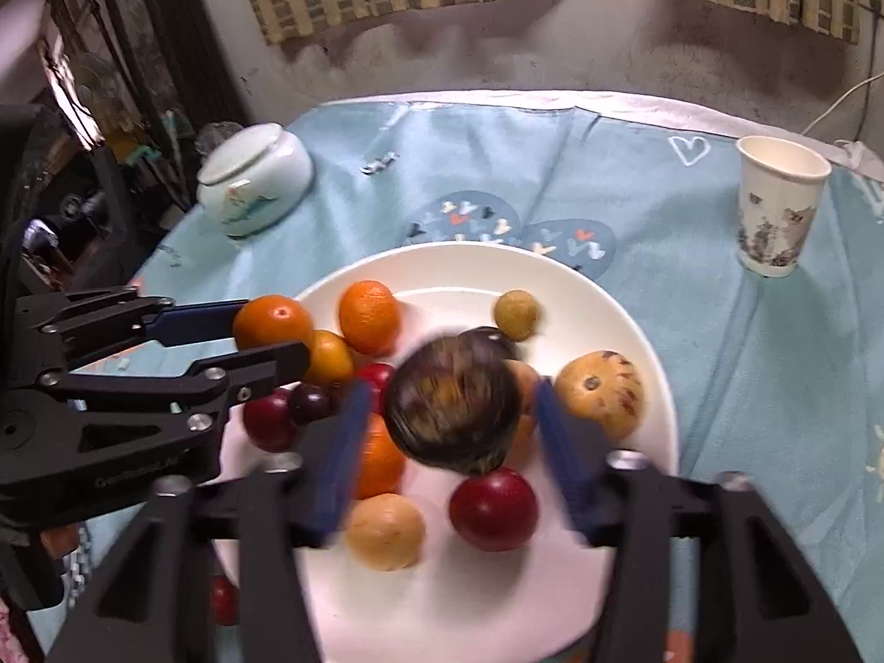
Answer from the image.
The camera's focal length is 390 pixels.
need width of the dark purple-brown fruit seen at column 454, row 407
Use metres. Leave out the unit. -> 0.042
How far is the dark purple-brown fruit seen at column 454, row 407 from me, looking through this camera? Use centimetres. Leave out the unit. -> 10.1
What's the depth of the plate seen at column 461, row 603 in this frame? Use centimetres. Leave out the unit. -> 13.4
